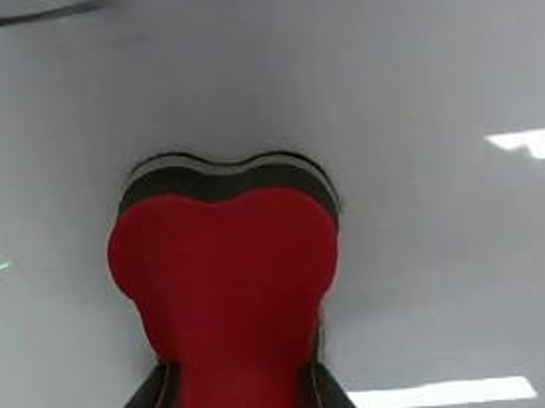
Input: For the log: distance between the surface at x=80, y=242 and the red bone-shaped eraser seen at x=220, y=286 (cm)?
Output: 3.4 cm
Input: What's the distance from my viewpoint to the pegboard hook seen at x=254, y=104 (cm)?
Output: I can't tell, because I don't see any pegboard hook.
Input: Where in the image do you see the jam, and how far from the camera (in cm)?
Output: I don't see the jam anywhere in the frame.
